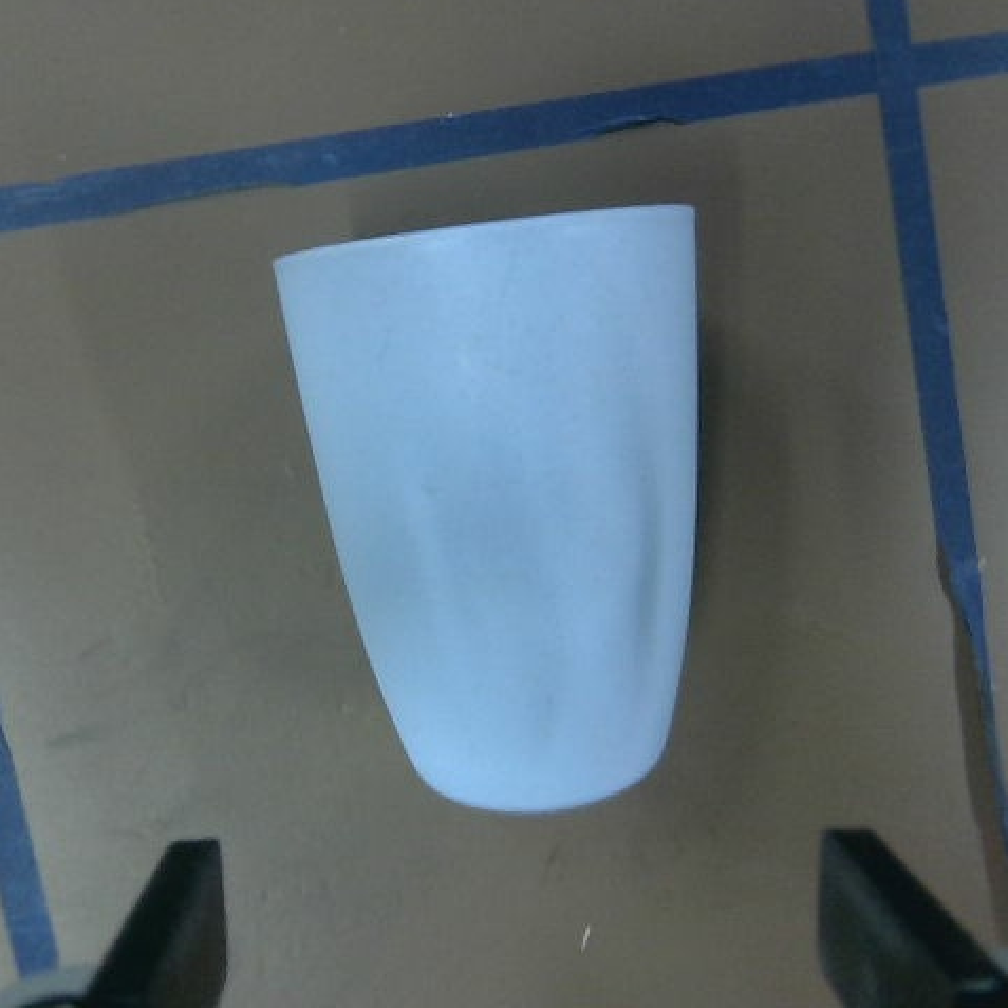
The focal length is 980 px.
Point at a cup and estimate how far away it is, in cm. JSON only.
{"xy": [495, 372], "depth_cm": 15.9}
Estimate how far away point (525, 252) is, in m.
0.155
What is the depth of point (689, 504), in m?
0.182
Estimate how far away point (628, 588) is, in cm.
17.0
